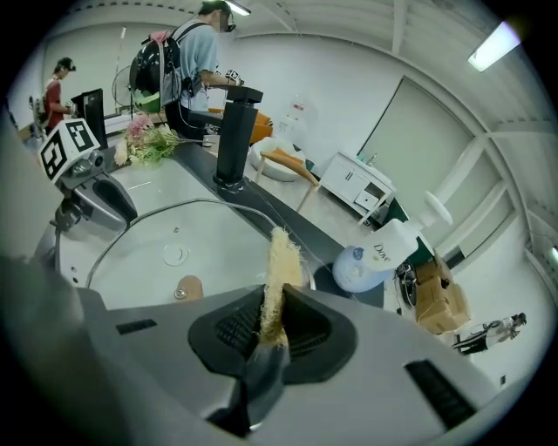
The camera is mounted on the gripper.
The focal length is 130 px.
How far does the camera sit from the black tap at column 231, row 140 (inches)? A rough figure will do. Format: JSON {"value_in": 8}
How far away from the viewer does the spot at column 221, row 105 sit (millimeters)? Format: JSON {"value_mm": 2806}
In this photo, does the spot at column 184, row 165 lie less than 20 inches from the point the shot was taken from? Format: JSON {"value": true}
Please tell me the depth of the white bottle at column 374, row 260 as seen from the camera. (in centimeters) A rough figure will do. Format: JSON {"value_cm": 13}
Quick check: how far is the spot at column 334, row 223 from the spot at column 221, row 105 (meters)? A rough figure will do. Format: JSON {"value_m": 4.22}
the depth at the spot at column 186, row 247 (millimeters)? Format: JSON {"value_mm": 167}
